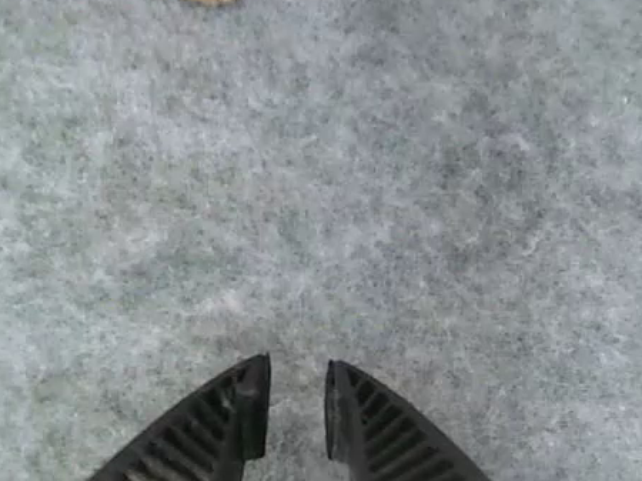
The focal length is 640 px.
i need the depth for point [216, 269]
5.5 inches
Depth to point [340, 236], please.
5.7 inches
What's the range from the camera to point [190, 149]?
5.6 inches
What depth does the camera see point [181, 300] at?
5.5 inches
